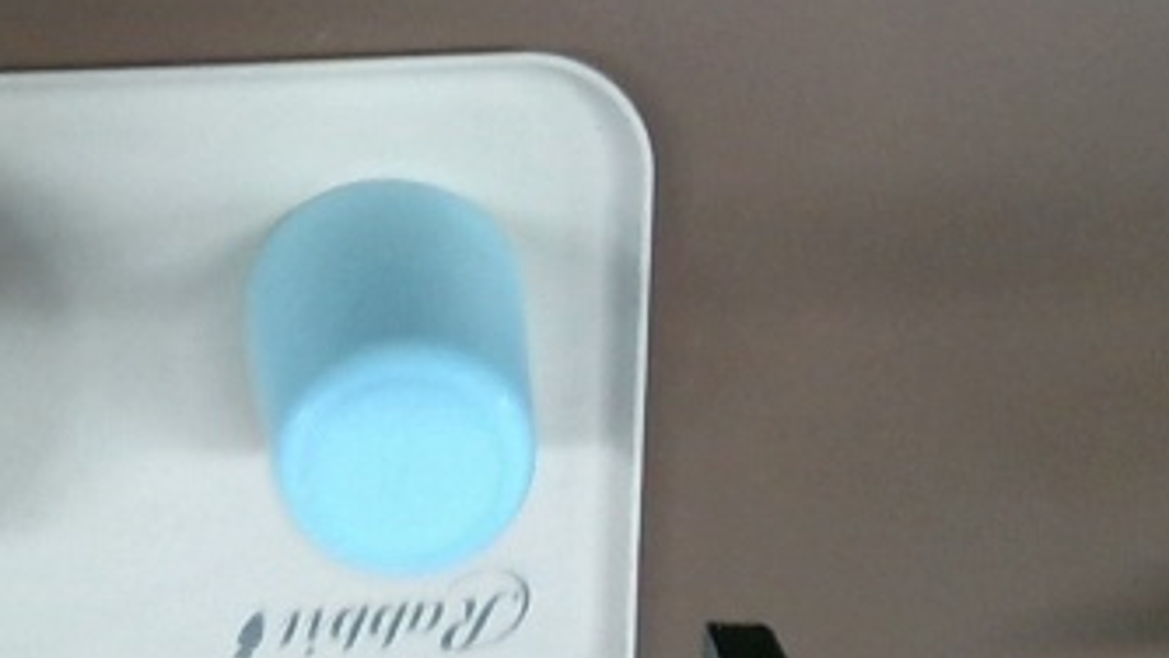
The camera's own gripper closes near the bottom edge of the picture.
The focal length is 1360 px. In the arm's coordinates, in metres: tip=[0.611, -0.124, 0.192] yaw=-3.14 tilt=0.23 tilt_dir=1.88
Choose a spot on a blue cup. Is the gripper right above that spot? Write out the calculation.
Blue cup: pixel (386, 285)
Where the gripper would land: (296, 150)
Offset right in the image ≈ 0.020 m
Offset up in the image ≈ -0.015 m
Image right, in the arm's axes = (cos(yaw), sin(yaw)) = (cos(-3.14), sin(-3.14)) = (-1.000, -0.002)
Image up, in the arm's axes = (-sin(yaw), cos(yaw)) = (0.002, -1.000)
Move = offset right * image right + offset up * image up = 0.020 * (-1.000, -0.002) + (-0.015) * (0.002, -1.000) = (-0.020, 0.015) m
Target = tip + move = (0.611, -0.124) + (-0.020, 0.015) = (0.591, -0.109) m
Length of the move = sqrt((-0.020)^2 + 0.015^2) = 0.025 m
Lined up (within 0.02 m)? 0.025 >= 0.02, so no
